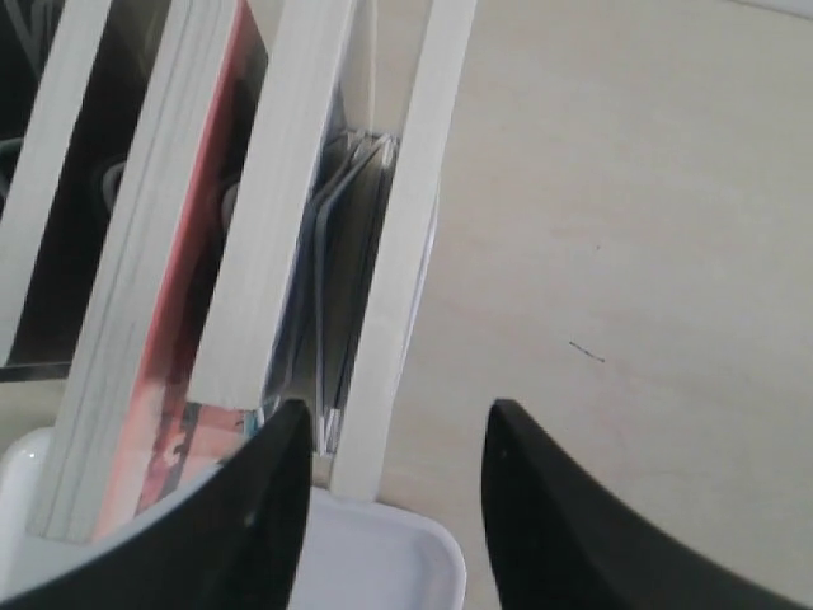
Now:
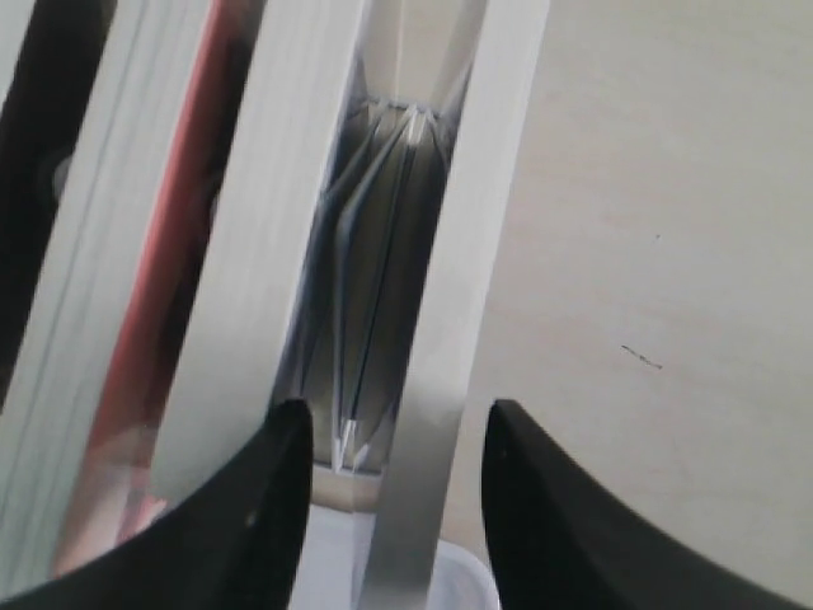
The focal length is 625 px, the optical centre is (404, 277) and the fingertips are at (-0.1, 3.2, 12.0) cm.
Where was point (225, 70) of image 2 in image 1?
[232, 104]
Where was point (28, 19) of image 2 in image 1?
[94, 58]
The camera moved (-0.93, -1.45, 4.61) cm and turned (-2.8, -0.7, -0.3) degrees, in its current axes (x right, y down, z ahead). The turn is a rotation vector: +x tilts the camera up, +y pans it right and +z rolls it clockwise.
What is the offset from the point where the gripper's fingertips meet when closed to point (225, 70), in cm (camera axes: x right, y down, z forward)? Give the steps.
Match in image 1: (232, 104)
Lens distortion: small
With the camera's turn undone = (232, 104) rotated by (2.8, 0.7, 0.3) degrees = (239, 70)
Disparity in x = 239 - 225 = 14 px
Pixels from centre = 239 - 404 = -165 px
Depth = (focal length × move right - pixels from centre × move ahead) / disparity = (625 × (-0.93) - (-165) × 4.61) / 14 = (-581.25 - (-760.65)) / 14 = 179.4 / 14 = 12.8 cm
Right of the camera = (x - centre x) × depth / focal length = (225 - 404) × 12.8 / 625 = -3.7 cm
Down from the camera = (y - centre y) × depth / focal length = (70 - 277) × 12.8 / 625 = -4.2 cm
From the fingertips = (right, down, depth) - fingertips = (-3.7, -4.2, 12.8) - (-0.1, 3.2, 12.0) = (-3.6, -7.4, 0.8) cm
Is that point where the fingertips would close? no
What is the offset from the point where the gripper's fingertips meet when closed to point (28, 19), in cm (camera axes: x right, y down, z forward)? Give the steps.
Match in image 1: (94, 58)
Lens distortion: small
With the camera's turn undone = (94, 58) rotated by (2.8, 0.7, 0.3) degrees = (99, 23)
Disparity in x = 99 - 28 = 71 px
Pixels from centre = 99 - 404 = -305 px
Depth = (focal length × move right - pixels from centre × move ahead) / disparity = (625 × (-0.93) - (-305) × 4.61) / 71 = (-581.25 - (-1406.05)) / 71 = 824.8 / 71 = 11.6 cm
Right of the camera = (x - centre x) × depth / focal length = (28 - 404) × 11.6 / 625 = -7.0 cm
Down from the camera = (y - centre y) × depth / focal length = (19 - 277) × 11.6 / 625 = -4.8 cm
From the fingertips = (right, down, depth) - fingertips = (-7.0, -4.8, 11.6) - (-0.1, 3.2, 12.0) = (-6.9, -8.0, -0.4) cm
Is that point where the fingertips would close? no
